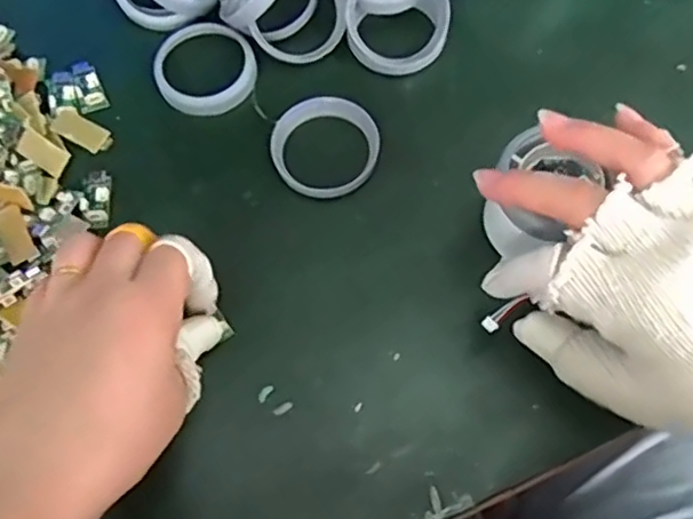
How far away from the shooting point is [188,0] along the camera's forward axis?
410mm

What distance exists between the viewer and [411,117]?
0.396 m

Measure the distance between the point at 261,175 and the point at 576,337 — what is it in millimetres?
190

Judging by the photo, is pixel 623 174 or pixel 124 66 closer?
pixel 623 174

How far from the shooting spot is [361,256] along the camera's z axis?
36.5cm

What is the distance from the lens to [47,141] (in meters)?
0.388

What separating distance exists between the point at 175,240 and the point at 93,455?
9.9 cm

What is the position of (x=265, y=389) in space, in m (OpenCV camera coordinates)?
(-0.040, 0.064, 0.341)

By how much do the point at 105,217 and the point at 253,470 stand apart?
6.16 inches

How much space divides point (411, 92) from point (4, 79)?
24.0cm

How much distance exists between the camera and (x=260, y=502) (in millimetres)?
317

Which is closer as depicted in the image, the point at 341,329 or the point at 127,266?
the point at 127,266

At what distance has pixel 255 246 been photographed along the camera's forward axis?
37.0cm

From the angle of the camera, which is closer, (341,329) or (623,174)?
(623,174)

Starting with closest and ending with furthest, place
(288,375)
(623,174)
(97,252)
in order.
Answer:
(623,174), (97,252), (288,375)

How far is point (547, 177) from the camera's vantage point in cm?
28.9

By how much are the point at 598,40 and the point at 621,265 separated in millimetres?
204

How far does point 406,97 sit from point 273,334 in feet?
0.520

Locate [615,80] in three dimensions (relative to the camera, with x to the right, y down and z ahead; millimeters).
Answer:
(157, -104, 402)

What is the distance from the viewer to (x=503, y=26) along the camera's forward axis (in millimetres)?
422

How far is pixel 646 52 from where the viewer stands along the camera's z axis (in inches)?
15.93

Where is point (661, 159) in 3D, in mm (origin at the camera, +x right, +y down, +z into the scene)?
(127, -40, 278)

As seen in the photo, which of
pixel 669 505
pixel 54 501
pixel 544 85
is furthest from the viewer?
pixel 669 505
